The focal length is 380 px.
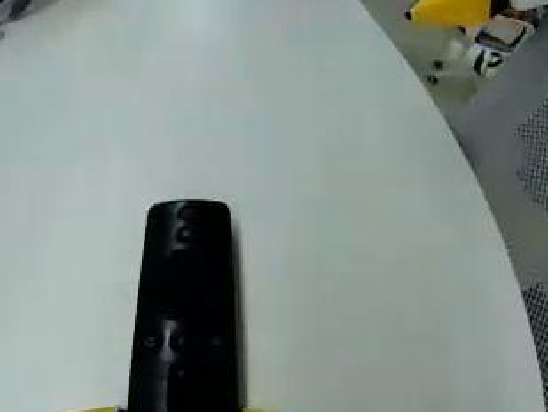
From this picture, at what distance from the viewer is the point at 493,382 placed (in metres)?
0.14

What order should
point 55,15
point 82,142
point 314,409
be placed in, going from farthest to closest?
point 55,15, point 82,142, point 314,409

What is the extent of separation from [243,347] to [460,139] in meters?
0.24

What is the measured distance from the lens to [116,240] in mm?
158

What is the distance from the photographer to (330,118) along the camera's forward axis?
0.25m

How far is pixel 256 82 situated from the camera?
0.864ft

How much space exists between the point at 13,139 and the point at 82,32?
0.550ft

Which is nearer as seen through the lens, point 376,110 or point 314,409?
point 314,409

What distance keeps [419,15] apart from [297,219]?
0.395 feet

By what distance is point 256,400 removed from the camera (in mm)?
124

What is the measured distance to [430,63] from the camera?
88.07 inches

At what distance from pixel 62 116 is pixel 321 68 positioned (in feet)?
0.67

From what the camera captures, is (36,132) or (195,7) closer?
(36,132)

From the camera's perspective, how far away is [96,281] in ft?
0.47

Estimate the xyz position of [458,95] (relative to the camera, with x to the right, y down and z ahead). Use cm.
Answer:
(113.3, -65.2, 199.0)

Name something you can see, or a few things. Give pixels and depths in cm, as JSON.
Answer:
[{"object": "white table", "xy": [45, 176], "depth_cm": 17.6}, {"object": "black remote", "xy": [185, 354], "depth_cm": 10.4}]

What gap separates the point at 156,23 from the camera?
0.32 meters

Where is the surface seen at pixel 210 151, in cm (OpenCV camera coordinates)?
(-3.5, -3.0, 20.6)
